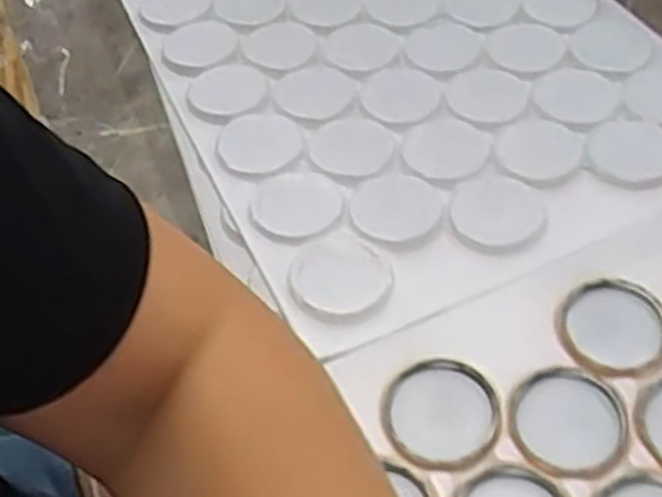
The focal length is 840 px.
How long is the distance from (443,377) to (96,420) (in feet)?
0.55

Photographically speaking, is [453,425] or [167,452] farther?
[453,425]

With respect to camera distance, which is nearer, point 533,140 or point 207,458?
point 207,458

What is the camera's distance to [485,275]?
0.43 metres

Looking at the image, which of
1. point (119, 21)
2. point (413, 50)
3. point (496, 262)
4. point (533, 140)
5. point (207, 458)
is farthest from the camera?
point (119, 21)

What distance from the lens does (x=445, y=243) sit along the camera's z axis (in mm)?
450

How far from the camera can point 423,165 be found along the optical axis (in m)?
0.49

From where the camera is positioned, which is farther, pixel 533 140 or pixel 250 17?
pixel 250 17

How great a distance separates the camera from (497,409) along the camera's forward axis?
0.37m

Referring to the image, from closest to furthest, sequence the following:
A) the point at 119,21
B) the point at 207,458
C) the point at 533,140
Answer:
the point at 207,458 < the point at 533,140 < the point at 119,21

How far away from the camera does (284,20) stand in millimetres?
594

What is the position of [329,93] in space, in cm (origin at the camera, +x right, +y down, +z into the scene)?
(-0.1, -9.9, 53.7)

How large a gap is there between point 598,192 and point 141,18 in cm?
34.8

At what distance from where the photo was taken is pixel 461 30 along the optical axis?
572 millimetres

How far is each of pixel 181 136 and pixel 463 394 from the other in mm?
260

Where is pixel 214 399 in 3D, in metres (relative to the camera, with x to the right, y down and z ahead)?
(-0.035, 0.045, 0.257)

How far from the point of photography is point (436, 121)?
20.20 inches

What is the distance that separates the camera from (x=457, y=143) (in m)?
0.50

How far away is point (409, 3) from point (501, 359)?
0.31 m

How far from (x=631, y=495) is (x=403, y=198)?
0.666 feet

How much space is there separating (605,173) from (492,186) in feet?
0.21

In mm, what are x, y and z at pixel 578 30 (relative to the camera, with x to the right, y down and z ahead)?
(166, -146, 553)

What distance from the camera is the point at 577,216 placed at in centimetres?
44.8
